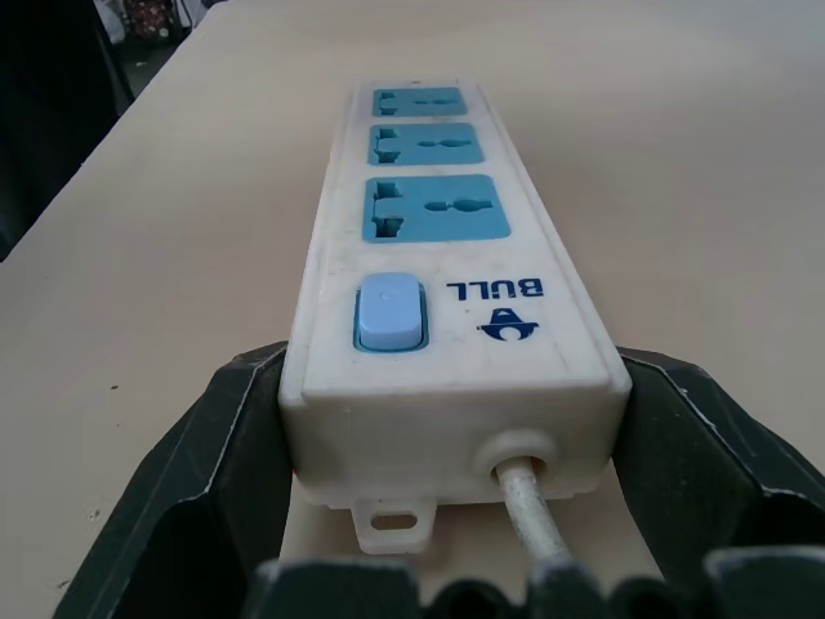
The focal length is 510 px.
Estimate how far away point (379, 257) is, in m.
0.104
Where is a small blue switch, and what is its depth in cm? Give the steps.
Pixel: (391, 321)
Opposite edges: (357, 312), (422, 312)
Apparent size = 422 - 357 = 65 px
Physical size ≈ 1.1 cm
Depth = focal length * physical size / apparent size = 510 * 1.1 / 65 = 8.6 cm
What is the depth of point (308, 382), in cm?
7.8
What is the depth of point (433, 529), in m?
0.105
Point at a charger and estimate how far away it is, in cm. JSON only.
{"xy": [456, 374], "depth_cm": 7.9}
